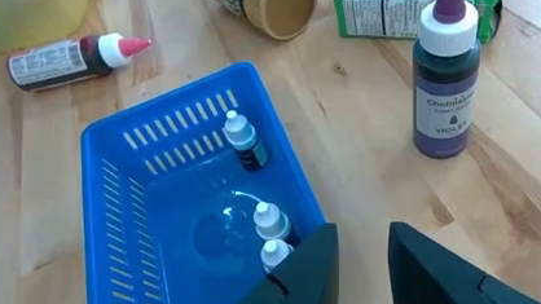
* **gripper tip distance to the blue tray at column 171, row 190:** 21.5 centimetres
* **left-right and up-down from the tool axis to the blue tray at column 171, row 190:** left 12.0 centimetres, down 5.7 centimetres
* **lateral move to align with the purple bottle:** right 4.4 centimetres
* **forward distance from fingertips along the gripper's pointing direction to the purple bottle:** 11.3 centimetres
